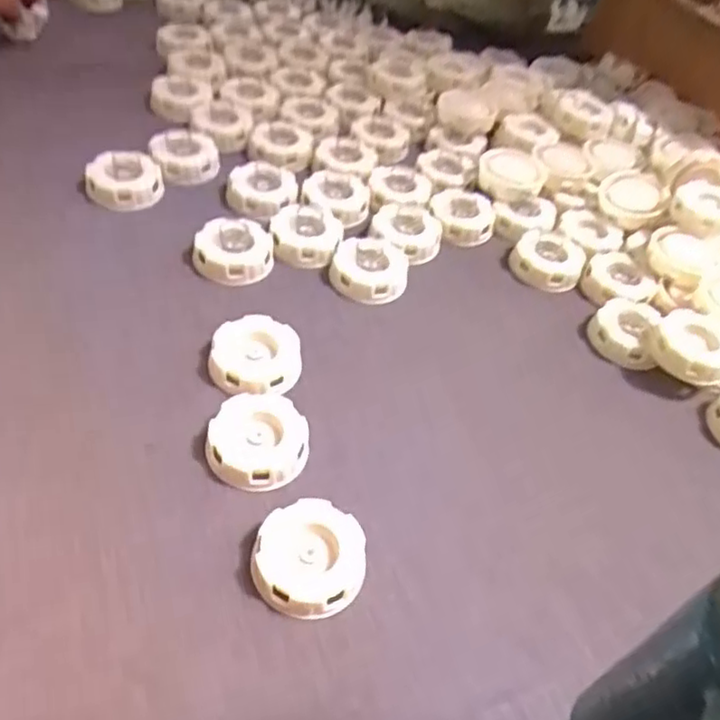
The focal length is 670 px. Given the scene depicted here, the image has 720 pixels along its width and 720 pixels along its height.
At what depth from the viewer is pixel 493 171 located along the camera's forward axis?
0.65 m

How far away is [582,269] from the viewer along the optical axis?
1.957 ft

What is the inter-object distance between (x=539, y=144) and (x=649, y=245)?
16.9 centimetres

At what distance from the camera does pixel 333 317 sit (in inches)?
20.95

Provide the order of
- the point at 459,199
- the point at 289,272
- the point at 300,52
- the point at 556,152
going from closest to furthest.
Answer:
the point at 289,272 → the point at 459,199 → the point at 556,152 → the point at 300,52

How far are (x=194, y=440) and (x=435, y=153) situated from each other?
40.5cm

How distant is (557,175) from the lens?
664 millimetres

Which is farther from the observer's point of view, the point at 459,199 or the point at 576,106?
the point at 576,106

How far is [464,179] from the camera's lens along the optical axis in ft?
2.17

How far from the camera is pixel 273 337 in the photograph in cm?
48.0

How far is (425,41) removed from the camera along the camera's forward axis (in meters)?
0.88

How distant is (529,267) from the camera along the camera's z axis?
58.5 cm

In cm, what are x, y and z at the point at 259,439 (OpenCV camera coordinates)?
(-6.4, 5.0, 42.4)

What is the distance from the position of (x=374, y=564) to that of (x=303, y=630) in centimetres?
5.2

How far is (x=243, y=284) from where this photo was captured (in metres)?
0.54

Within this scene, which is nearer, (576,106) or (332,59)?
(576,106)

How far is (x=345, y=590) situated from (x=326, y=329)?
21.7cm

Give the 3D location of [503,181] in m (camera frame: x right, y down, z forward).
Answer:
(0.138, -0.172, 0.649)

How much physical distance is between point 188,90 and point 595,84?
0.49 meters

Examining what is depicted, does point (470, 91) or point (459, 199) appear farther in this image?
point (470, 91)

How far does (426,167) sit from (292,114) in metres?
0.15

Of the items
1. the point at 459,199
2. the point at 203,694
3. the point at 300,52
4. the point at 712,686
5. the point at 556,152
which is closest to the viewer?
the point at 712,686

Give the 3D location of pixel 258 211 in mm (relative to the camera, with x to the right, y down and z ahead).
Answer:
(-88, -129, 584)
